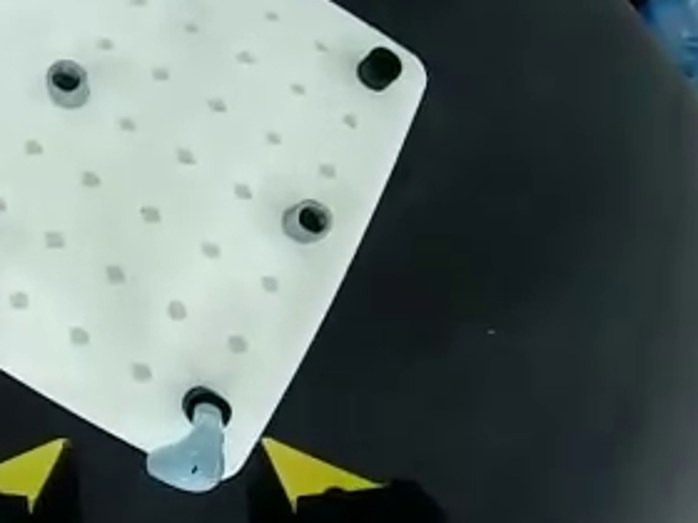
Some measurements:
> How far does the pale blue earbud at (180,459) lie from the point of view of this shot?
The camera is 109 millimetres from the pale blue earbud at (180,459).
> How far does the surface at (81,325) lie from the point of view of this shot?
The camera is 129 millimetres from the surface at (81,325).
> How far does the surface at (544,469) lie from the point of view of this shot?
The camera is 204 millimetres from the surface at (544,469).
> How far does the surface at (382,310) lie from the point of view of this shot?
The camera is 175 millimetres from the surface at (382,310).
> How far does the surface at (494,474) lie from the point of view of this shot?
The camera is 192 millimetres from the surface at (494,474).
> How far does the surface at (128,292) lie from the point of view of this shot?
The camera is 135 millimetres from the surface at (128,292).
